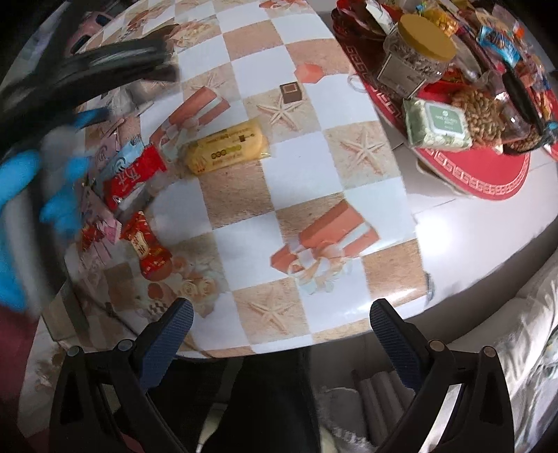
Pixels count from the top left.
Tell me how far it is between the surface at [224, 118] and the tabletop at pixel [300, 167]. Answer in centimeters. ~9.4 cm.
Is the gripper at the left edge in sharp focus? No, the dark and blue parts at the left edge look blurry.
Of the two, the green wrapped pack at pixel [439, 124] and the surface at [309, 219], which is closest to the camera? The surface at [309, 219].
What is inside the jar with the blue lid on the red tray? The jar's lid is gold, not blue.
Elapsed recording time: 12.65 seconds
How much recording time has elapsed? The elapsed recording time is 12.65 seconds.
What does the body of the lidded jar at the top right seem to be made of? It seems to be made of clear glass or plastic.
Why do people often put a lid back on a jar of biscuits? A closed lid keeps out moist air, so the biscuits stay crisp for longer.
Q: distance between the green wrapped pack at pixel [439, 124] and the spot at pixel [117, 162]? Answer in centimeters. ~50.0 cm.
